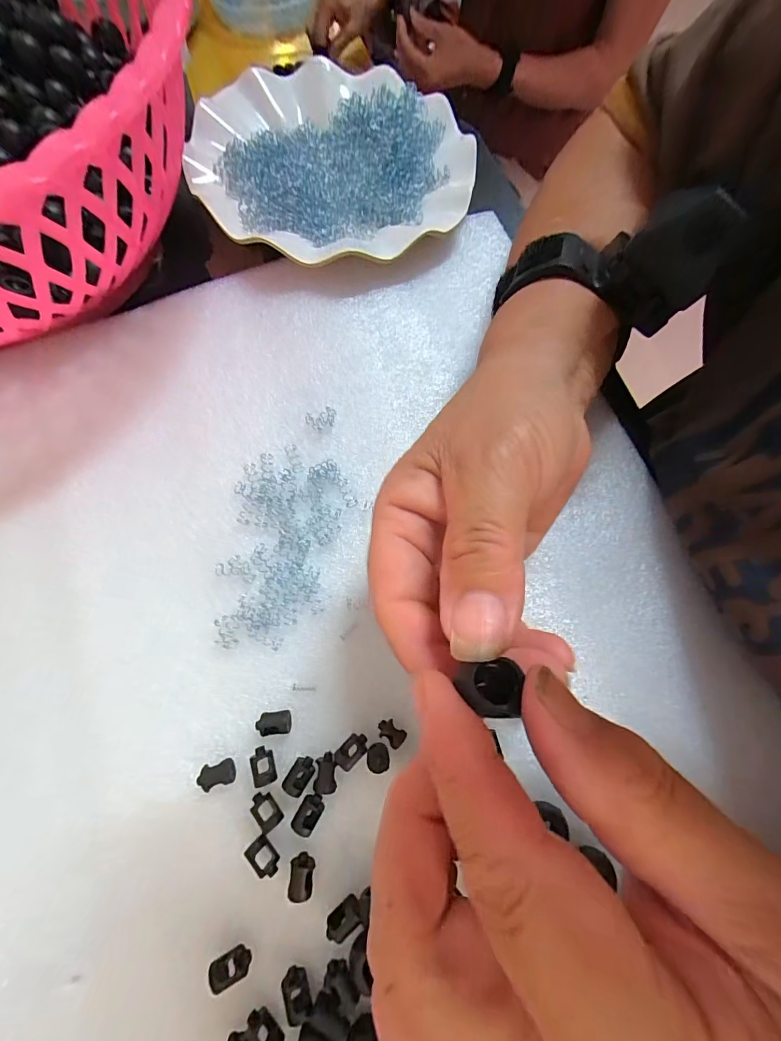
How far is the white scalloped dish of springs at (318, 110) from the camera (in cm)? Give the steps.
Opposite edges: (182, 162), (476, 162)
Actual size ≈ 19.8 cm
Size in the image = 476 - 182 = 294 px
Focal length ≈ 410 px
Distance = focal length * actual size / size in the image = 410 * 19.8 / 294 = 27.6 cm
